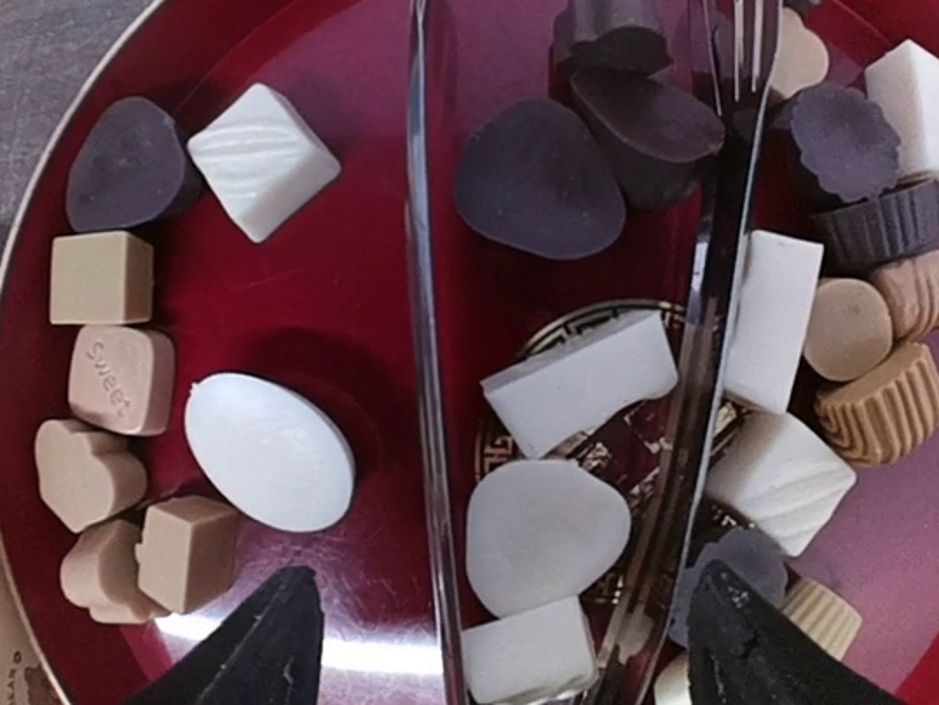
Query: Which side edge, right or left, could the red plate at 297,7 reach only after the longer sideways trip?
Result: right
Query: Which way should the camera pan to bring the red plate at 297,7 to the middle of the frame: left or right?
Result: left
